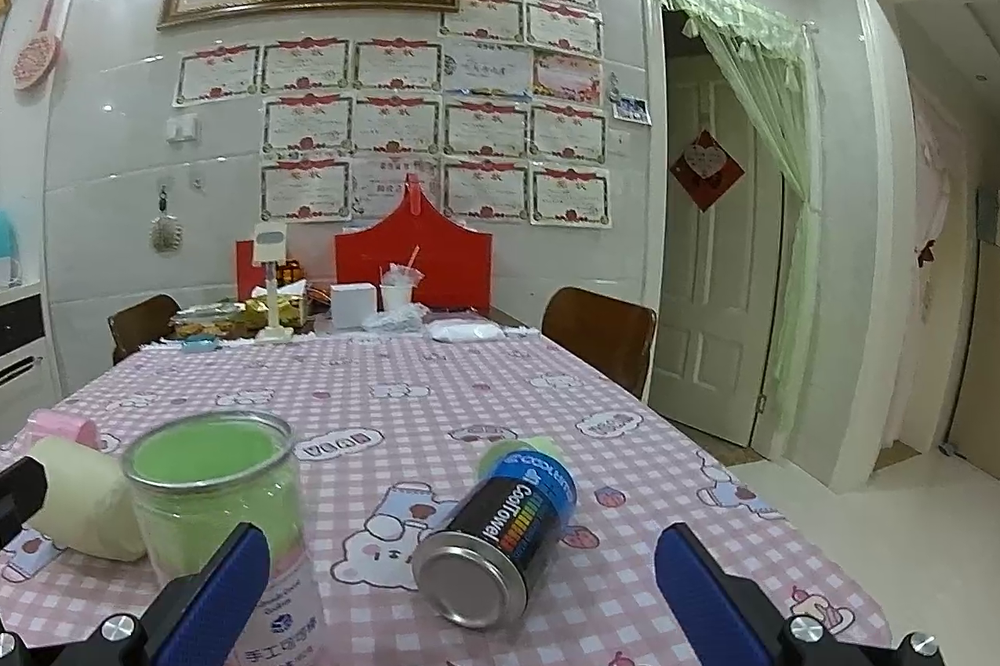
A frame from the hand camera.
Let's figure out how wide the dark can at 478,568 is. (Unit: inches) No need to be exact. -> 2 in
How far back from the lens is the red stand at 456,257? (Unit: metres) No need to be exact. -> 1.23 m
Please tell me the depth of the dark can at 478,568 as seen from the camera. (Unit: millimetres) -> 225 mm
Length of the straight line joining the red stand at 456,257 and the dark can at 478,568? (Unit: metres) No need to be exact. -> 1.10 m
